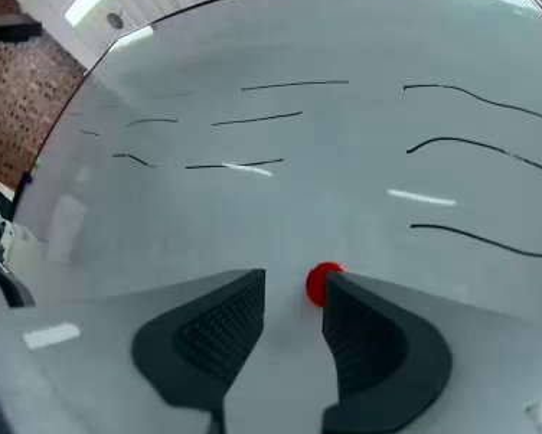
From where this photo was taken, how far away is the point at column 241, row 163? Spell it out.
Twenty centimetres.

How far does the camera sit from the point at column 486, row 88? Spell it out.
Thirteen centimetres.

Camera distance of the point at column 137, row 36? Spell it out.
Forty-seven centimetres.

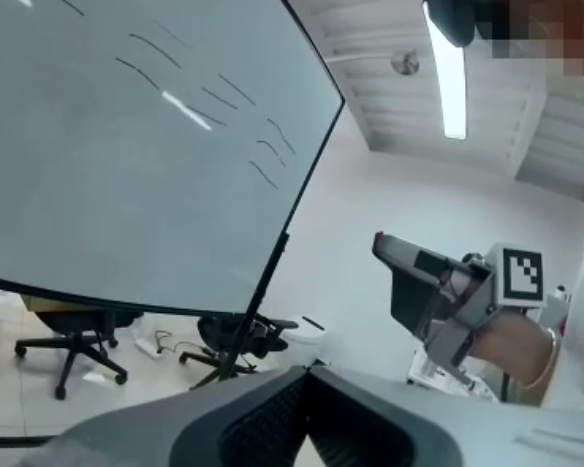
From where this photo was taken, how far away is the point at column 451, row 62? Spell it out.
One hundred twelve centimetres.

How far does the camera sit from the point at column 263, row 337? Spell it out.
One hundred forty-one centimetres.

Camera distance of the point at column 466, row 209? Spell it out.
Two hundred sixteen centimetres.

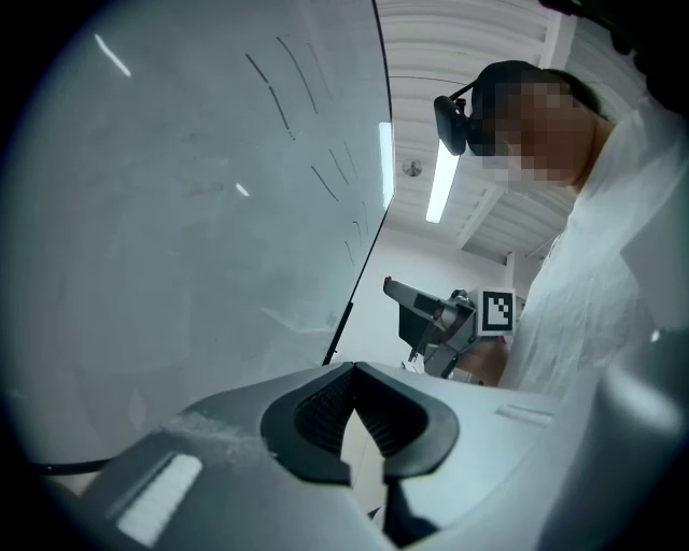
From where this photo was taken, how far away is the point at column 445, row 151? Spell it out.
One hundred two centimetres.

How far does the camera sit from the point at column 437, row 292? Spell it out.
Two hundred thirty-one centimetres.

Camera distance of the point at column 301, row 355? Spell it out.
Thirty-seven centimetres.

